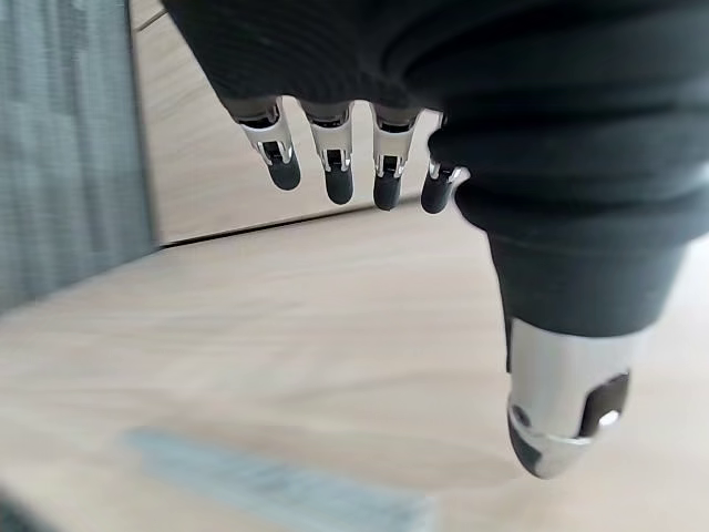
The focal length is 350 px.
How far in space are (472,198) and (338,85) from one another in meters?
0.04

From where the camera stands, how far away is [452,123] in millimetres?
63

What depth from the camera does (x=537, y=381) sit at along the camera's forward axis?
0.273 ft

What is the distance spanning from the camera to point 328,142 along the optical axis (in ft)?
0.50

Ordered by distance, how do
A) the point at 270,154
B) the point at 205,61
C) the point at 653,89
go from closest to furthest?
the point at 653,89, the point at 205,61, the point at 270,154

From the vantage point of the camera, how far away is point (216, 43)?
69 millimetres

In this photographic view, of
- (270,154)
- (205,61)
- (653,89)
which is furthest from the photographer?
(270,154)

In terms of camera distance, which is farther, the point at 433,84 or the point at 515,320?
the point at 515,320

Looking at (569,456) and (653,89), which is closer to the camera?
(653,89)

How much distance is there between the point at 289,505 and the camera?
20.9 cm

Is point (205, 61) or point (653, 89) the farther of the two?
point (205, 61)

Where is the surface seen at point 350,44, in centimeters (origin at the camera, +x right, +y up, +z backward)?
(-0.2, 4.2, -6.0)

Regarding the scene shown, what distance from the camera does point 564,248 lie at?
6.1cm

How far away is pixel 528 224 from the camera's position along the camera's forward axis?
6.1 centimetres

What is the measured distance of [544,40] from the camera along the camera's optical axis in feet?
0.15

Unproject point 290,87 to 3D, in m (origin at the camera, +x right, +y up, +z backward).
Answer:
(-0.016, 0.045, -0.078)

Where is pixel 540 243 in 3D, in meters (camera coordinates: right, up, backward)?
(0.032, 0.008, -0.062)

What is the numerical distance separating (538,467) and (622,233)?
0.233 feet

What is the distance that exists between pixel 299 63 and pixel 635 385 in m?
0.29

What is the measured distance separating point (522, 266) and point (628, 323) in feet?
0.07

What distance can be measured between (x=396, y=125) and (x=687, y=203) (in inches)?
4.07

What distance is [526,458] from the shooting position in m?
0.10

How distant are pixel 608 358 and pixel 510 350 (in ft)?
0.07
